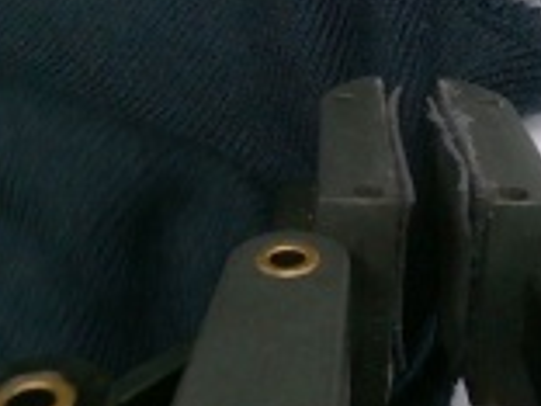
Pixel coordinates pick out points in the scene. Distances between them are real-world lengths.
| range pixel [376, 355] to pixel [483, 161] | 2.6 centimetres |
| range pixel [320, 303] to pixel [511, 338] | 2.9 centimetres |
| range pixel [98, 71] to pixel [514, 57] | 9.3 centimetres |
